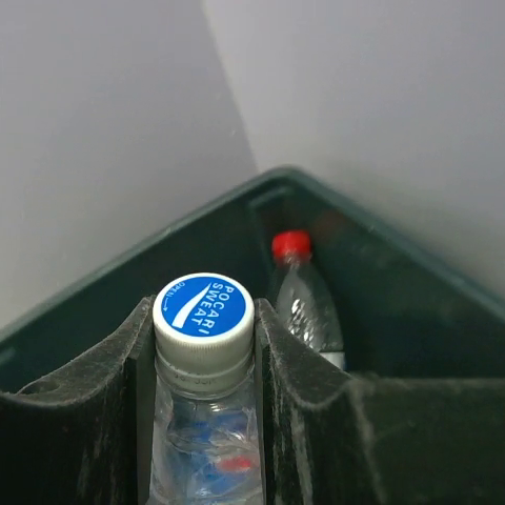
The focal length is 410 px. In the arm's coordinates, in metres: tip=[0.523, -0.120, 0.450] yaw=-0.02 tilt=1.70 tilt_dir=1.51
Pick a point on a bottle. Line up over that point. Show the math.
Bottle: pixel (205, 430)
Spot straight below the gripper: (212, 309)
Error right in the image ≈ -0.005 m
Error up in the image ≈ -0.038 m
Image right, in the arm's axes = (cos(yaw), sin(yaw)) = (cos(-0.02), sin(-0.02)) = (1.000, -0.020)
Image up, in the arm's axes = (-sin(yaw), cos(yaw)) = (0.020, 1.000)
Move = error right × image right + error up × image up = -0.005 × (1.000, -0.020) + (-0.038) × (0.020, 1.000) = (-0.006, -0.038) m
Target = tip + move = (0.523, -0.120) + (-0.006, -0.038) = (0.517, -0.158) m
Length of the move = √((-0.006)² + (-0.038)²) = 0.038 m
Lined up before the move (within 0.02 m)? 0.038 ≥ 0.02, so no
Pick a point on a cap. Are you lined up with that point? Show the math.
Cap: pixel (202, 310)
Spot straight below the gripper: (212, 309)
Error right in the image ≈ 0.005 m, after correcting for the viewing angle (in raw pixels, the point is left of the landing spot)
Error up in the image ≈ -0.019 m
Image right, in the arm's axes = (cos(yaw), sin(yaw)) = (cos(-0.02), sin(-0.02)) = (1.000, -0.020)
Image up, in the arm's axes = (-sin(yaw), cos(yaw)) = (0.020, 1.000)
Move = error right × image right + error up × image up = 0.005 × (1.000, -0.020) + (-0.019) × (0.020, 1.000) = (0.005, -0.019) m
Target = tip + move = (0.523, -0.120) + (0.005, -0.019) = (0.528, -0.139) m
Length of the move = √(0.005² + (-0.019)²) = 0.01965 m
Lined up (within 0.02 m)? 0.01965 < 0.02, so yes
